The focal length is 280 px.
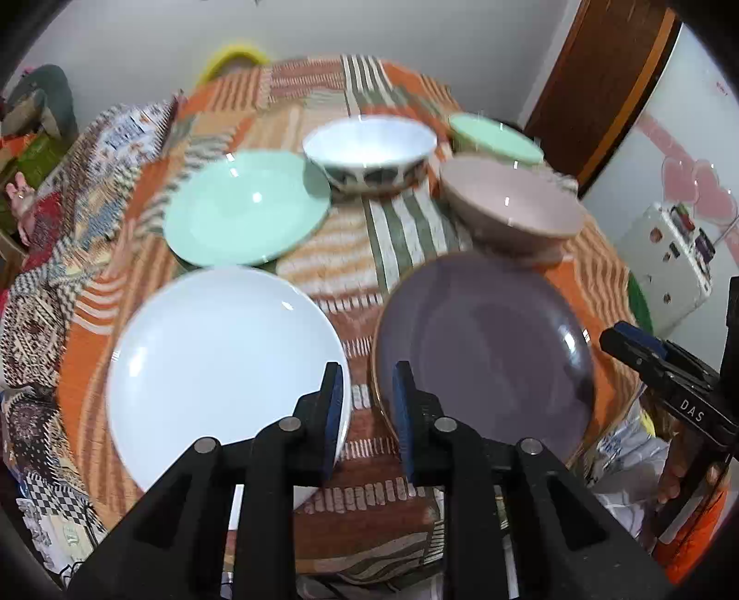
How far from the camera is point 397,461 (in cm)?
16.1

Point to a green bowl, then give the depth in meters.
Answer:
[494, 134], 0.363 meters

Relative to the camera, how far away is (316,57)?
1.767 feet

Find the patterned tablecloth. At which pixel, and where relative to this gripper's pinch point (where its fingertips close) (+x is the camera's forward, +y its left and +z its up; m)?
(416,231), offset (0.115, -0.041, 0.094)

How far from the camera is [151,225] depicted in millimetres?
253

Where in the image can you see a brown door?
[601,83]

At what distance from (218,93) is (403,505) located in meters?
0.816

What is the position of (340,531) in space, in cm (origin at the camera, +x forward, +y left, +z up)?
(12.9, 1.9, -14.2)

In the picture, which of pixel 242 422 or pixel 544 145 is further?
pixel 544 145

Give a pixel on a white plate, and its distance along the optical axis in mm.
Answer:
(217,360), 190 mm

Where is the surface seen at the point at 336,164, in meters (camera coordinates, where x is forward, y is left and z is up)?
(0.238, 0.032, 0.123)

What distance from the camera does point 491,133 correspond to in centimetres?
36.4

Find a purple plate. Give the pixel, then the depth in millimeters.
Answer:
(485, 342), 200 millimeters

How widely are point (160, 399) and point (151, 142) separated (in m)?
0.586

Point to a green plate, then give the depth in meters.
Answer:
[245, 213], 0.273 meters

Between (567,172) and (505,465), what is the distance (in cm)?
232.6

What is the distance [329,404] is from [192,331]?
168mm

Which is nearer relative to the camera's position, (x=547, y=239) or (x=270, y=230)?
(x=547, y=239)

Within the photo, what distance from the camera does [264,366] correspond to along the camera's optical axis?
0.630 ft

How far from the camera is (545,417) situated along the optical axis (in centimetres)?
16.9

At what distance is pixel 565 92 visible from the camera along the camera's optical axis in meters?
1.295

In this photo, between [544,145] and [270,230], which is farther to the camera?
[544,145]

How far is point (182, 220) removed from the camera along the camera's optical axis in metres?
0.250
